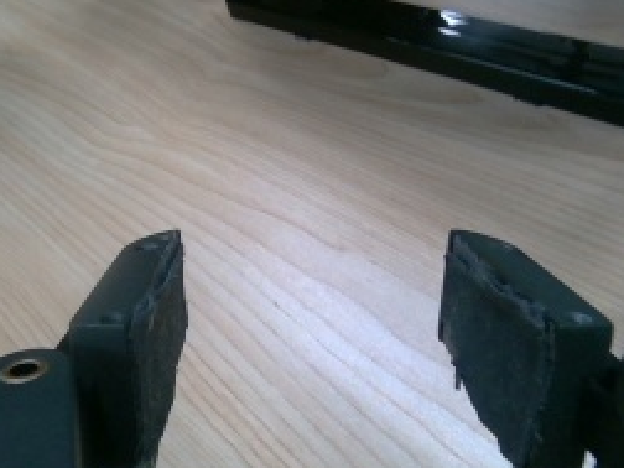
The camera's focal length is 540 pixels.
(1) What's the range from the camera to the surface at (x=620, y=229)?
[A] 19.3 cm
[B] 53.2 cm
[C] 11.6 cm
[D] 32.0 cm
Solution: [A]
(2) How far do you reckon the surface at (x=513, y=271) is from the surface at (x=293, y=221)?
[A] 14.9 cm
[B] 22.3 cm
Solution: [A]
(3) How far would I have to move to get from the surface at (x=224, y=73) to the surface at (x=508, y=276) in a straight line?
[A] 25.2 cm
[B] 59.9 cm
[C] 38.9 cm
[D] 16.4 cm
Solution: [A]
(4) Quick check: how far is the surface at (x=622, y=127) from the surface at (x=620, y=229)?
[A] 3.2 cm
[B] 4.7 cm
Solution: [B]
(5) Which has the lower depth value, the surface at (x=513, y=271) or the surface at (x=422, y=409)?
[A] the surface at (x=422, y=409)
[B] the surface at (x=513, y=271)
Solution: [B]
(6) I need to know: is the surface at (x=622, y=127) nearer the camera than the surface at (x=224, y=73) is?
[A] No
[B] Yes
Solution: [B]
